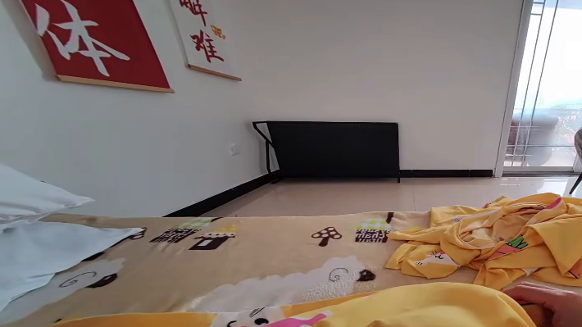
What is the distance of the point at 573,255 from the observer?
0.318 meters

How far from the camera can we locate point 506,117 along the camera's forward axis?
1972 mm

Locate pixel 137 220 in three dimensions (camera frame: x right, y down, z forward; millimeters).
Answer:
(-480, 277, 1215)

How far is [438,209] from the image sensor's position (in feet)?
2.524

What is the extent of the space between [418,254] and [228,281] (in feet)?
1.360

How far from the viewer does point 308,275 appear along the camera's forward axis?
1.923 feet

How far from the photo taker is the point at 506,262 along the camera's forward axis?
1.259ft

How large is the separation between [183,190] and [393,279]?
1789 millimetres

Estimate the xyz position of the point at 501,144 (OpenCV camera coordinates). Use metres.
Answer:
(1.863, -0.335, 2.087)

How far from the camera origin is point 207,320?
15.22 inches

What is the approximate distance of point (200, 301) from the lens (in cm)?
59.4

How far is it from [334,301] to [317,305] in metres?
0.023

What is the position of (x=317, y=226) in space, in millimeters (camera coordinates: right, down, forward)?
(62, 253, 865)

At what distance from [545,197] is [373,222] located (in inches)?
20.99

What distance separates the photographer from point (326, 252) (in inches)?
26.56

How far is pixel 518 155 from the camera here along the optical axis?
94.90 inches
